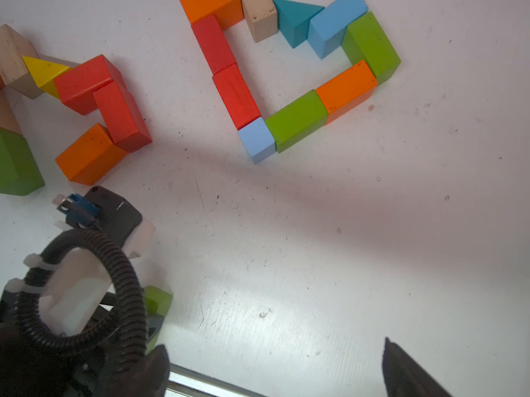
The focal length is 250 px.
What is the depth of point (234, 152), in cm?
28.5
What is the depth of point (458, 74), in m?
0.288
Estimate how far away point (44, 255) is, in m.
0.132
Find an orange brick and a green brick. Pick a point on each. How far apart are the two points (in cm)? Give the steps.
Orange brick: at (90, 153), depth ≈ 26.1 cm
Green brick: at (7, 162), depth ≈ 26.3 cm
Offset in the image plane ≈ 9.0 cm
Depth offset = 26.3 - 26.1 = 0.2 cm
Distance = √(offset in the image plane² + depth offset²) = √(9.0² + 0.2²) = 9.0 cm
